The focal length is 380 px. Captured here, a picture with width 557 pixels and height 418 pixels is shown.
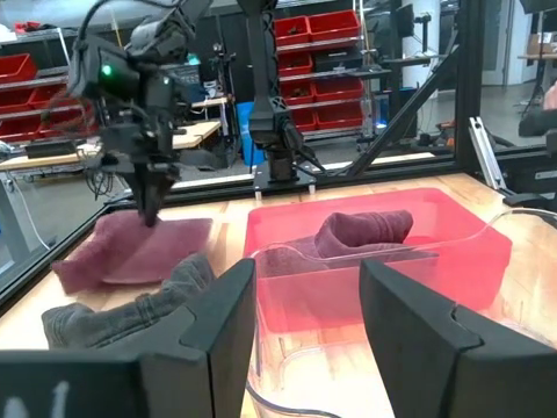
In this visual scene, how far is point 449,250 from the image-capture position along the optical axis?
0.35 meters

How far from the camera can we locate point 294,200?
29.47 inches

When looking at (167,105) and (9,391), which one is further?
(167,105)

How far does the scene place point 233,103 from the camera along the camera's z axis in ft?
10.74

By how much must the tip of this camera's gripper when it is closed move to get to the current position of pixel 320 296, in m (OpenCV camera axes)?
(0.031, 0.063, 0.248)

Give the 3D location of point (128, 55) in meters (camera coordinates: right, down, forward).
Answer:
(-0.193, -0.197, 0.480)

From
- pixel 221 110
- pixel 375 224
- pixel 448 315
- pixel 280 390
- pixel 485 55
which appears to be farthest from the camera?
pixel 221 110

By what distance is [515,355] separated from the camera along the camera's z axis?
0.169 ft

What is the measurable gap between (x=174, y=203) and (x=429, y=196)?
532 millimetres

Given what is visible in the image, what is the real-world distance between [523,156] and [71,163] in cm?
209.3

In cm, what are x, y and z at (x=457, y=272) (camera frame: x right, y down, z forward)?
(17.1, 6.0, 35.8)

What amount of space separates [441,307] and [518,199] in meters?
0.68

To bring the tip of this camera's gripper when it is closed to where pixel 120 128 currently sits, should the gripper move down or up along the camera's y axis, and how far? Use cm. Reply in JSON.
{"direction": "up", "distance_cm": 11.8}

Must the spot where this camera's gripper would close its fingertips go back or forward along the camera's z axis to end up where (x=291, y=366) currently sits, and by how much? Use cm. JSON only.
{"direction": "forward", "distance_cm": 23.2}

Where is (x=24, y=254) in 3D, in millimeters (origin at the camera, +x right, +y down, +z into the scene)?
(-1874, 339, 2734)

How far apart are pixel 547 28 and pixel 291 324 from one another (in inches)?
175.78

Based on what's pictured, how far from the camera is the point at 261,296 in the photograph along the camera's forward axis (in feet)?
1.17

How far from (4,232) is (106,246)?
2.77m

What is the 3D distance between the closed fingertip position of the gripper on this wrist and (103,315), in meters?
0.31

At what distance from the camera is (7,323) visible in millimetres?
462

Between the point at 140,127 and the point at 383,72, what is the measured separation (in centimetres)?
307.8

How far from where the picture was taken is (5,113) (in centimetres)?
310.6

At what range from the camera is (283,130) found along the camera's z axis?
0.71 metres

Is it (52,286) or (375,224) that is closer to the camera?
(375,224)

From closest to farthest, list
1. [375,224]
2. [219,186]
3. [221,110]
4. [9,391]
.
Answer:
[9,391], [375,224], [219,186], [221,110]

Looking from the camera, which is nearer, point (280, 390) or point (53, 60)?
point (280, 390)

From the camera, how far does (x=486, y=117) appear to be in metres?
0.76
